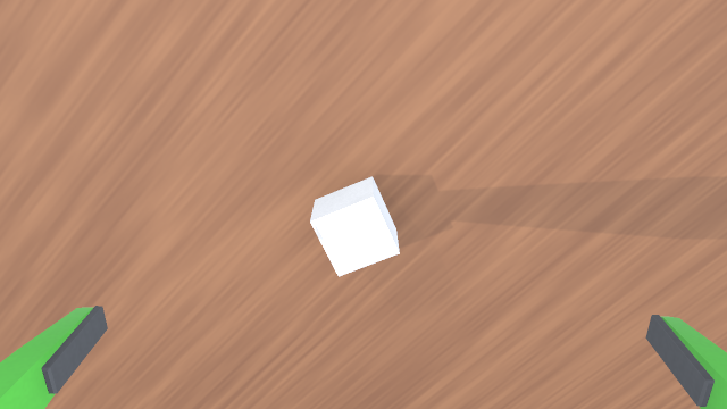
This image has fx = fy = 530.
Prompt: camera to the spot at (511, 11) distance pls
Response: 13.8 centimeters.

Prompt: Give me the depth of the cube at (354, 226).
Response: 14.1 centimeters.

Prompt: how far away is the cube at (354, 226) from the spot at (682, 259)
Response: 10.7 centimeters.

Prompt: Compute the depth of the spot at (372, 88) in camera coordinates.
Response: 14.6 centimeters.

Prompt: Find the depth of the spot at (559, 161).
Response: 15.4 centimeters.

Prompt: What is the distance between the spot at (694, 103) and the spot at (372, 88), measured point to point?
Response: 9.0 centimeters.

Prompt: Depth of the spot at (61, 261) from the viewer?
Response: 16.7 centimeters.

Prompt: From the camera, how far is the spot at (694, 103)?
Response: 14.7 centimeters.

